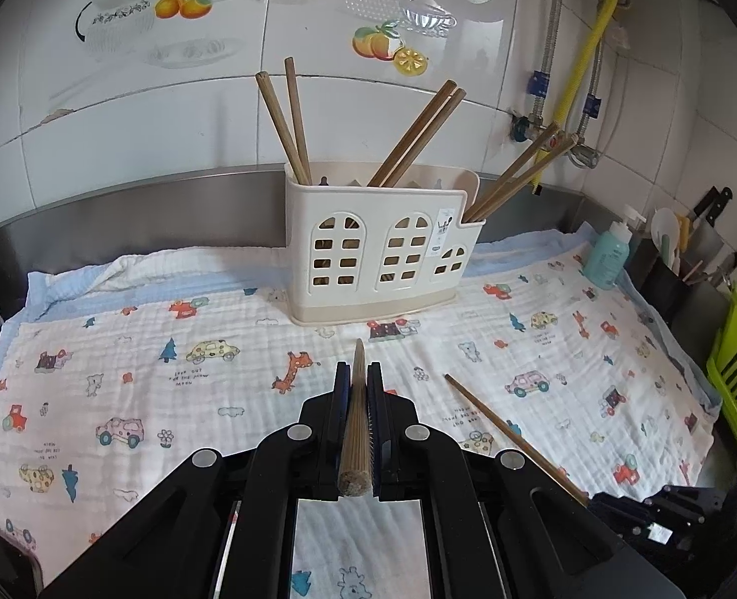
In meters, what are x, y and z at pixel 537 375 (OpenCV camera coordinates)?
(0.178, 0.080, 0.282)

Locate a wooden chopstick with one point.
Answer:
[356,414]

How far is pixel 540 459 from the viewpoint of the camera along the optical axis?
206mm

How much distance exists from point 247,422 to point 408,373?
0.142 meters

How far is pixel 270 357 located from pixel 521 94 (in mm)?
498

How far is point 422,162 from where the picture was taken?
389 mm

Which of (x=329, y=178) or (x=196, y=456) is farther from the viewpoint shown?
(x=329, y=178)

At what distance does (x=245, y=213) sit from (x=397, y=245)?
0.185m

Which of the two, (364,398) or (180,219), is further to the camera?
(180,219)

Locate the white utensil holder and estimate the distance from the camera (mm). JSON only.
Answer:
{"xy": [382, 255], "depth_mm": 263}

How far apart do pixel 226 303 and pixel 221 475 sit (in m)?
0.262

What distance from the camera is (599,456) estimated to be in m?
0.207

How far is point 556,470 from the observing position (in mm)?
197

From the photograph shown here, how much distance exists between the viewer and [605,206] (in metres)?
0.493

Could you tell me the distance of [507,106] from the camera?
36.4cm

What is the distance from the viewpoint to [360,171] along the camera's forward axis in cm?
26.7

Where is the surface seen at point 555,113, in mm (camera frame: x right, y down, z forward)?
(319, -312, 381)

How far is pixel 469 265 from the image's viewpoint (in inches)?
16.59

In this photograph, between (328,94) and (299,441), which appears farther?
(328,94)
